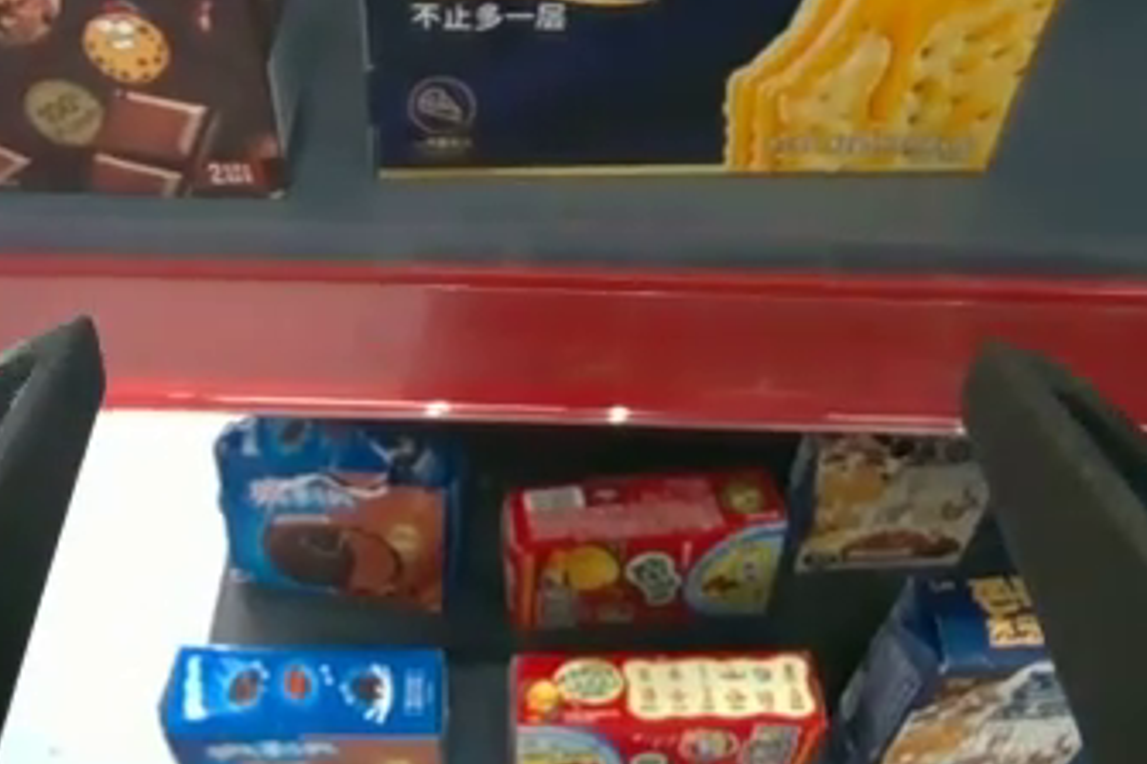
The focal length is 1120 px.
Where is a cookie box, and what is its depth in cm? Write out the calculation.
Location: (683, 724)
Edge pixels: (515, 726), (823, 726)
Apparent size = 823 − 515 = 308 px
Physical size ≈ 14.4 cm
Depth = focal length × physical size / apparent size = 1120 × 14.4 / 308 = 52.4 cm
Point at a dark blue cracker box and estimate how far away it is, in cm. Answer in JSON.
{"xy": [956, 721], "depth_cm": 50.3}
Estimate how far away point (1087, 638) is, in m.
0.102
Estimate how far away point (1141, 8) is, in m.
0.331
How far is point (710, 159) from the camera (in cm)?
28.5
